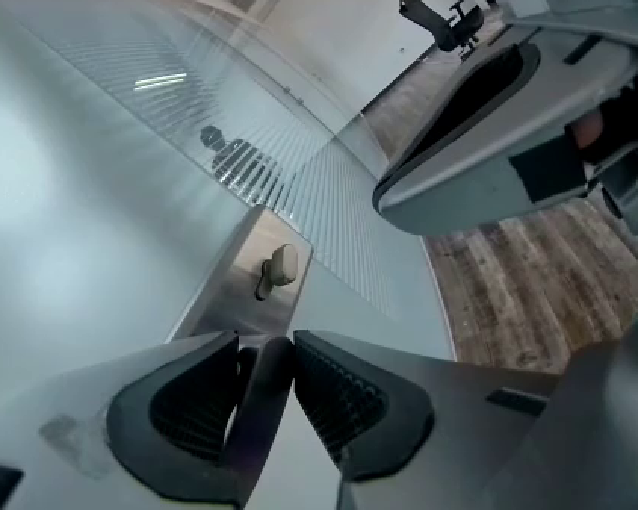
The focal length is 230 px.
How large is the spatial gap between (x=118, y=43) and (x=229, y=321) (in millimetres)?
763

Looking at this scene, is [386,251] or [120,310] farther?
[386,251]

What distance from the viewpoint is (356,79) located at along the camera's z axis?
132.29 inches

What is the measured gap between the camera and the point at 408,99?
2703 mm

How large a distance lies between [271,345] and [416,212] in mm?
87

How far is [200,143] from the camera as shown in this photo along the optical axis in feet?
1.240

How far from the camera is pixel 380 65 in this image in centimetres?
318.4

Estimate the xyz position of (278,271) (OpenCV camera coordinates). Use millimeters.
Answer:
(-24, 11, 139)

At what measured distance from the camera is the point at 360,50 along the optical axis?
3.002 m

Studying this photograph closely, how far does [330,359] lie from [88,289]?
0.848 ft

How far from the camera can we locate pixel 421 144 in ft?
0.325

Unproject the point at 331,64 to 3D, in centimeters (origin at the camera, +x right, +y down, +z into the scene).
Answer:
(39.3, -321.2, 315.6)

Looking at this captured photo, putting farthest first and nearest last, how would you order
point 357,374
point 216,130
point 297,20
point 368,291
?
point 297,20 → point 368,291 → point 216,130 → point 357,374

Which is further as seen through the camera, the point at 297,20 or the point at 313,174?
the point at 297,20

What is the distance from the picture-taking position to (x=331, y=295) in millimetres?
478

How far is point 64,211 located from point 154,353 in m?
0.272

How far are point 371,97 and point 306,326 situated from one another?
445.0 centimetres

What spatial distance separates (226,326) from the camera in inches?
4.82

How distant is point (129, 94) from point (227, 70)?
562mm

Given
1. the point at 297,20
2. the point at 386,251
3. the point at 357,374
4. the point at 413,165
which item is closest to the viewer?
the point at 357,374

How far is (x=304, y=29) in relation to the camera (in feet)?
8.925

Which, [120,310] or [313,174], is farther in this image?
[313,174]

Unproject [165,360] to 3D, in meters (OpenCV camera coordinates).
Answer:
(-0.048, 0.037, 0.062)
